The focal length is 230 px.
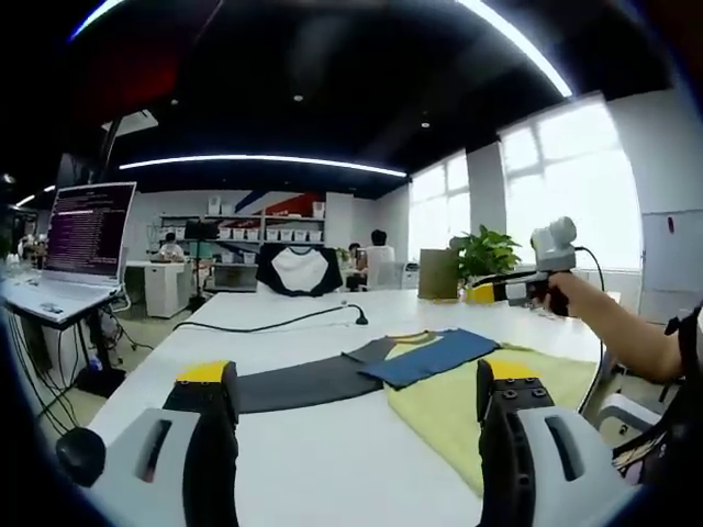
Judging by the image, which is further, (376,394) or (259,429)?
(376,394)

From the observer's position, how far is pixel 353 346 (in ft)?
1.619

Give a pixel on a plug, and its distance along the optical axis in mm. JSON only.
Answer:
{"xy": [361, 321], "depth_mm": 667}

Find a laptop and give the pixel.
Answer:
(89, 236)

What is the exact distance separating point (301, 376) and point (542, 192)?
2.821 meters

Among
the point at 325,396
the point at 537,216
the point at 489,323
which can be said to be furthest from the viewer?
the point at 537,216

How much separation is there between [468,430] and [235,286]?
514.1 cm

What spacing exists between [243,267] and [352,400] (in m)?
4.981

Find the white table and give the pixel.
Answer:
(320, 460)

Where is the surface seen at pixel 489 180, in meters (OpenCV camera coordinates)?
(1.734, -1.071, 2.618)

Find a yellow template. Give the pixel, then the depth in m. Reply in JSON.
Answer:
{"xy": [449, 406], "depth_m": 0.251}

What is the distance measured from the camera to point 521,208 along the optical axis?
222.1 centimetres

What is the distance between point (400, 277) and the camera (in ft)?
9.911

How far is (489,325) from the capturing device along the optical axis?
622 millimetres

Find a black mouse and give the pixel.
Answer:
[79,455]

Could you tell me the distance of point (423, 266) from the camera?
3.755 ft

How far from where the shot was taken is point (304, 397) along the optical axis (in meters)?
0.277

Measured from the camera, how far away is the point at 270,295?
1.046 meters

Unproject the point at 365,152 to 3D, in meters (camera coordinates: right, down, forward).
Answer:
(0.087, -1.786, 3.516)

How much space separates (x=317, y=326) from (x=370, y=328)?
0.491 feet

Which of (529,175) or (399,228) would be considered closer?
(529,175)

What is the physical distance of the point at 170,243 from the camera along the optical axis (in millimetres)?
3200

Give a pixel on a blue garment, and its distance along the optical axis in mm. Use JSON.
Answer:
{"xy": [428, 357], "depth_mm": 417}
